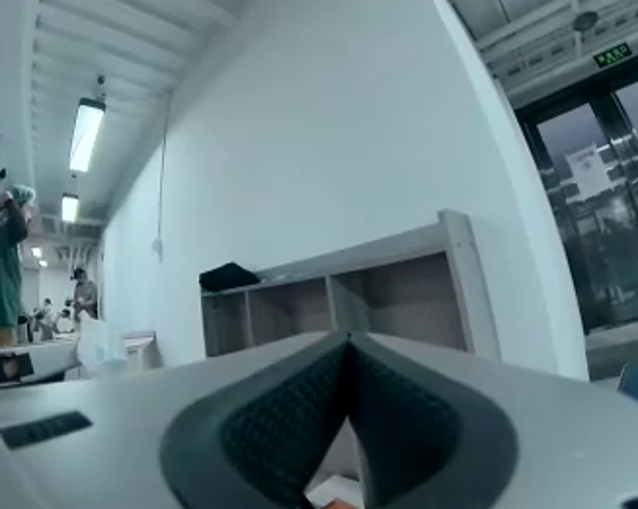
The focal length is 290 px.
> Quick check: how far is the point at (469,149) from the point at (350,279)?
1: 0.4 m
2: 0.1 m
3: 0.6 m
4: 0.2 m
1
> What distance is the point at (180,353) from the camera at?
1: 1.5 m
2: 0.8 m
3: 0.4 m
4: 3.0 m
1
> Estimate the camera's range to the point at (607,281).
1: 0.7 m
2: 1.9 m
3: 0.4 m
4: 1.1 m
2
